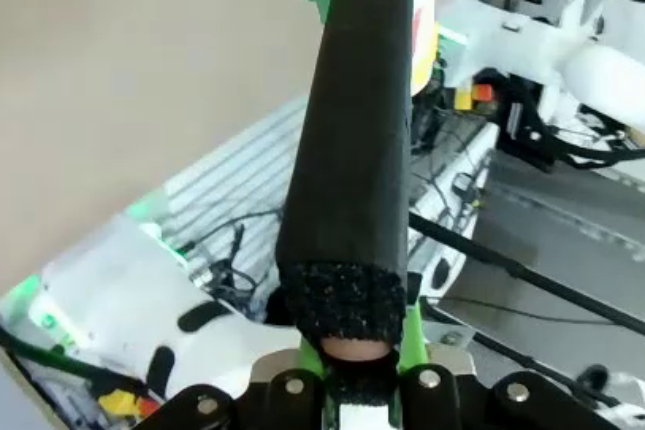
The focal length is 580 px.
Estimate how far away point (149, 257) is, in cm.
57.4
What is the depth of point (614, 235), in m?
3.567
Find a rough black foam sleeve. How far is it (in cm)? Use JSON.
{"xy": [339, 253], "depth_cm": 8.4}
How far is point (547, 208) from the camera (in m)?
3.808
